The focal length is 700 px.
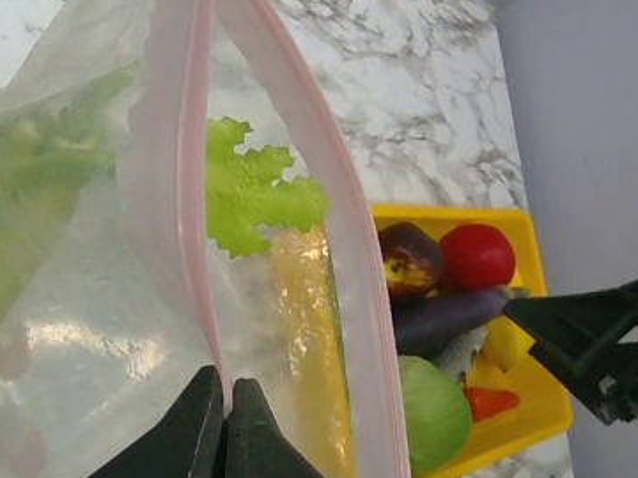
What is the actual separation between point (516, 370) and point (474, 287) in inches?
5.78

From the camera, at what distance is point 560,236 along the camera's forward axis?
0.952 m

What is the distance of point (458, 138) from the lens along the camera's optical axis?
2.833 feet

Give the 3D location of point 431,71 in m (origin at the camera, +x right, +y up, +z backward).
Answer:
(0.131, 0.196, -0.858)

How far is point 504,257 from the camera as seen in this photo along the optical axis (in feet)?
2.377

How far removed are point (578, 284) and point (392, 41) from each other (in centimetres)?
40.0

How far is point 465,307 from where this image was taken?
0.670 meters

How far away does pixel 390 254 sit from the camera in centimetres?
62.5

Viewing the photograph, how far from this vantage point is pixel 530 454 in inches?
32.15

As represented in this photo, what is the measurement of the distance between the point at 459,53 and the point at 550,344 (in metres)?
0.506

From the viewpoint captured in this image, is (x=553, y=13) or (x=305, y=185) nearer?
(x=305, y=185)

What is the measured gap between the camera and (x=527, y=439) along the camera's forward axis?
2.367 feet

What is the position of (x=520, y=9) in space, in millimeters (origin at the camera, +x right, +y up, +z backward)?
(276, 315, -1022)

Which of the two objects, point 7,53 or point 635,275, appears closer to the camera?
point 7,53

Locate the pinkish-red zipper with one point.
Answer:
(351,202)

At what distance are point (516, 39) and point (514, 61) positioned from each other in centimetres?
2.9

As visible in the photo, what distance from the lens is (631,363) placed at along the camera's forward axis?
1.615ft
